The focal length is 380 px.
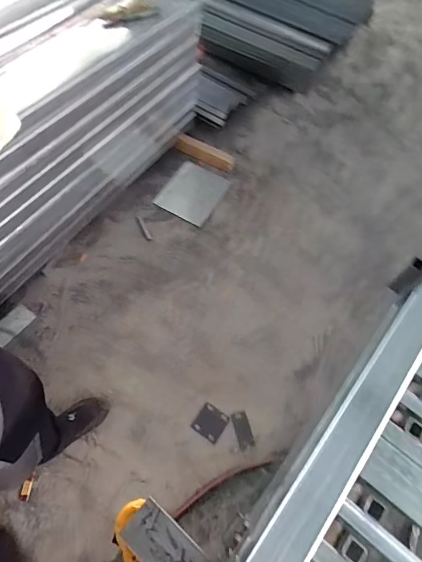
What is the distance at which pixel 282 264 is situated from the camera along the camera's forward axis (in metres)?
1.588

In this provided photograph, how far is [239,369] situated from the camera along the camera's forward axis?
1385 millimetres

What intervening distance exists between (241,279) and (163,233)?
0.389 m

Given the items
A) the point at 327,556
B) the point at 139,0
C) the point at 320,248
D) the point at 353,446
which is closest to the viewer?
the point at 327,556

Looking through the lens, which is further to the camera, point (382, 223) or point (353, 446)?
point (382, 223)

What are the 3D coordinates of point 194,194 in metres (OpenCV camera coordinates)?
(-0.079, -0.422, 1.822)

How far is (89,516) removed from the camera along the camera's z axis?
1.145 meters

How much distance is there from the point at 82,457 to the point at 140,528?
0.796m

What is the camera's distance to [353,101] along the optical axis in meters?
2.046

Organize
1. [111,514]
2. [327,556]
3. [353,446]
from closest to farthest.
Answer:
1. [327,556]
2. [353,446]
3. [111,514]

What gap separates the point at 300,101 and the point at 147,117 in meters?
0.863

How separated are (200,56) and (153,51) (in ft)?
3.429

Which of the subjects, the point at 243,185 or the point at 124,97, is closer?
the point at 124,97

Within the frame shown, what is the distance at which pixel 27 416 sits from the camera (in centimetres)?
69.6

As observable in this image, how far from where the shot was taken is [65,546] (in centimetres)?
110.5

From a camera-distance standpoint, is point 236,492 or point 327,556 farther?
point 236,492

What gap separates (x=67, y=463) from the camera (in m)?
1.181

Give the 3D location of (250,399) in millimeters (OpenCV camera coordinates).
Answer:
(139, 417, 1317)

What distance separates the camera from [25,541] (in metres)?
1.096

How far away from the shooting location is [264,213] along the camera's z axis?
1666 millimetres

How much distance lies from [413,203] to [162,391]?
1.395 m

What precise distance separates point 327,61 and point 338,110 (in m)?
0.262

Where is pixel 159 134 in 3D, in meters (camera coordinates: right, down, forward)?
(-0.247, -0.712, 1.818)
